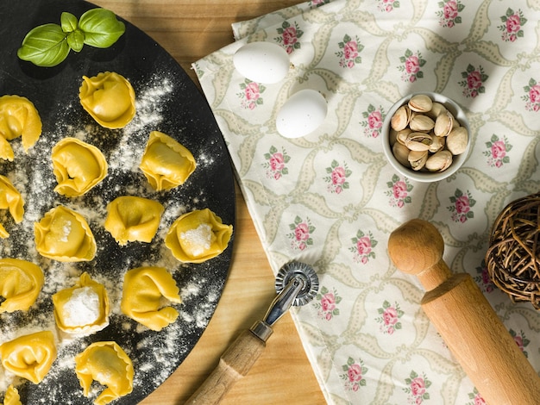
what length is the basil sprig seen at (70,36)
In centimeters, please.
10.3 cm
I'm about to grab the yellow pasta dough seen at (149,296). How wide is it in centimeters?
5.9 cm
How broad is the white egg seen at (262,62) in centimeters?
3.9 cm
